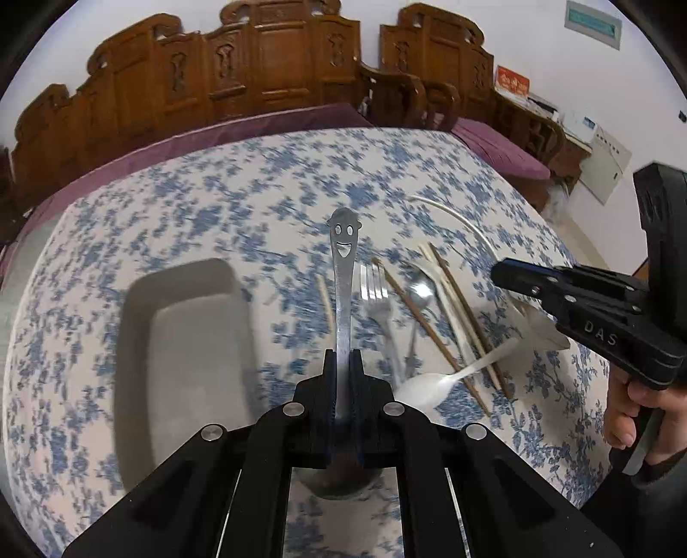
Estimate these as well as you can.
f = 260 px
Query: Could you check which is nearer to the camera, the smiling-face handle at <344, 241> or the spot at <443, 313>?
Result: the smiling-face handle at <344, 241>
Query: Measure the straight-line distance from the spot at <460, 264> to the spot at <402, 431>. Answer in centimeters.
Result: 28.2 centimeters
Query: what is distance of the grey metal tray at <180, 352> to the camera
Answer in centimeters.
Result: 21.8 centimeters
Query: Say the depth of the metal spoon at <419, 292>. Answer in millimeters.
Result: 279 millimeters
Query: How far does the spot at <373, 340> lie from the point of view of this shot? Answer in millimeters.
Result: 244 millimeters
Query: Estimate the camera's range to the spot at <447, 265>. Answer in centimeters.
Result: 30.4 centimeters
